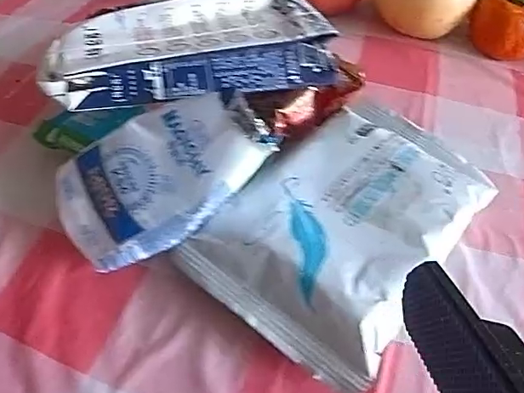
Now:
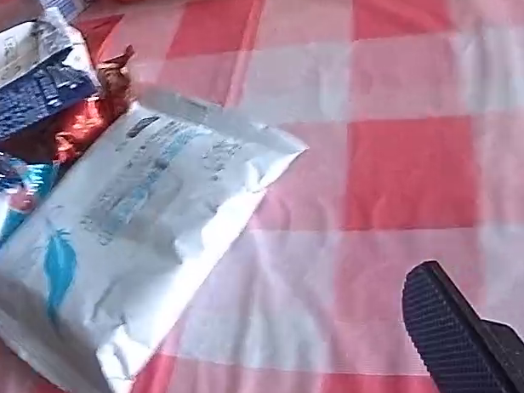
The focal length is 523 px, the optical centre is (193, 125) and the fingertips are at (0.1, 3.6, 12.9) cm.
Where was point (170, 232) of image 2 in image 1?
[417, 227]
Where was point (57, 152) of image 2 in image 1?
[275, 127]
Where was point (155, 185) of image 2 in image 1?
[396, 184]
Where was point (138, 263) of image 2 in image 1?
[390, 248]
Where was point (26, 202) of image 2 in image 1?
[264, 164]
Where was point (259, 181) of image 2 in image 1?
[476, 204]
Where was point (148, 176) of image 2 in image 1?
[386, 174]
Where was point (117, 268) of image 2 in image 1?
[370, 248]
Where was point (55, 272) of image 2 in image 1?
[305, 239]
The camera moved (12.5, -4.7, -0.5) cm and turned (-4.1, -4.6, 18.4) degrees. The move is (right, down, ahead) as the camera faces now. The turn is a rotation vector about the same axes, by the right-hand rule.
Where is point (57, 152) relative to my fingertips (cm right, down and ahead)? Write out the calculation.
Same point in image 1: (275, 127)
Lens distortion: small
Without the rotation = (275, 127) rotated by (4.1, 4.6, -18.4) degrees = (309, 57)
Shift in x = 309 - 57 = 252 px
Pixels from centre = 309 - 193 = 116 px
Depth = (focal length × move right - pixels from centre × move ahead) / shift = (523 × 12.5 - 116 × (-0.5)) / 252 = (6537.5 - (-58)) / 252 = 6595.5 / 252 = 26.2 cm
Right of the camera ≈ -7.0 cm
Down from the camera ≈ 1.4 cm
From the fingertips = (right, down, depth) - fingertips = (-7.0, 1.4, 26.2) - (0.1, 3.6, 12.9) = (-7.1, -2.2, 13.3) cm
Would closing now pinch that exact spot? no
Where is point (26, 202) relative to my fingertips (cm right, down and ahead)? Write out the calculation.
Same point in image 1: (264, 164)
Lens distortion: small
Without the rotation = (264, 164) rotated by (4.1, 4.6, -18.4) degrees = (309, 96)
Shift in x = 309 - 26 = 283 px
Pixels from centre = 309 - 193 = 116 px
Depth = (focal length × move right - pixels from centre × move ahead) / shift = (523 × 12.5 - 116 × (-0.5)) / 283 = (6537.5 - (-58)) / 283 = 6595.5 / 283 = 23.3 cm
Right of the camera ≈ -7.8 cm
Down from the camera ≈ 3.6 cm
From the fingertips = (right, down, depth) - fingertips = (-7.8, 3.6, 23.3) - (0.1, 3.6, 12.9) = (-7.9, 0.0, 10.4) cm
Would closing now pinch that exact spot? no
